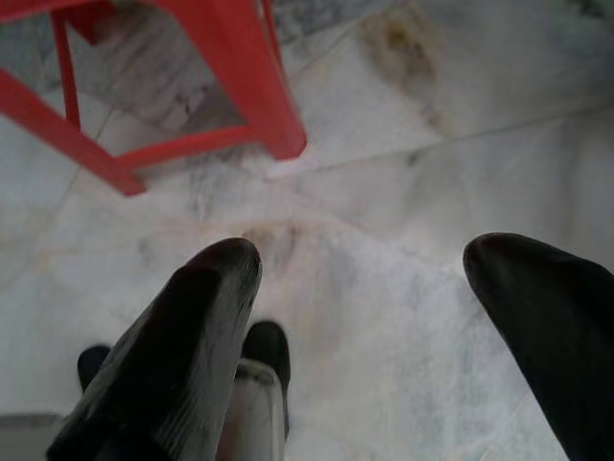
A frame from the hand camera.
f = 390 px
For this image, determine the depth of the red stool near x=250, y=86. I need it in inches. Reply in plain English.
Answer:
Relative to the camera, the red stool near x=250, y=86 sits at a depth of 17.3 inches.
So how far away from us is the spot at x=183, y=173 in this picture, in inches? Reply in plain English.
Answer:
Measured from the camera, the spot at x=183, y=173 is 26.6 inches away.
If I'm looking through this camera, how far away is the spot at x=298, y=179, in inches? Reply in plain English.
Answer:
From where the picture was taken, the spot at x=298, y=179 is about 26.0 inches away.
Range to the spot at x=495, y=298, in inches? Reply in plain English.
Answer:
From where the picture was taken, the spot at x=495, y=298 is about 3.6 inches away.
